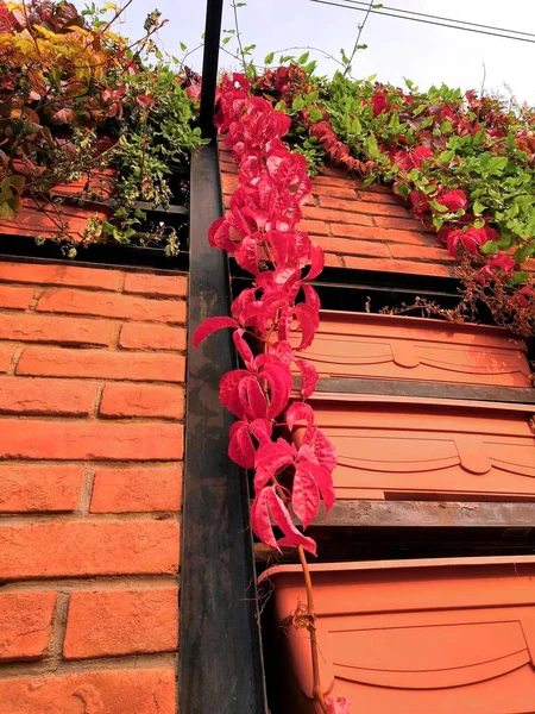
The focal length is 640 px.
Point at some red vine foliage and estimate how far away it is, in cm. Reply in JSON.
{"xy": [271, 320], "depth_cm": 94.7}
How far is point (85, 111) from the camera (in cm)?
134.1
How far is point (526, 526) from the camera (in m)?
0.849
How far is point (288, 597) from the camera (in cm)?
72.9
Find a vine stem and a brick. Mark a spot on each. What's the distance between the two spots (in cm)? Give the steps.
Vine stem: at (313, 631), depth: about 67.9 cm
Brick: at (101, 364), depth: about 88.1 cm
Gap in the image plane: about 39.5 cm
Depth gap = 88.1 - 67.9 = 20.2 cm
Straight-line distance = sqrt(gap in the image plane^2 + depth gap^2) = sqrt(39.5^2 + 20.2^2) = 44.4 cm
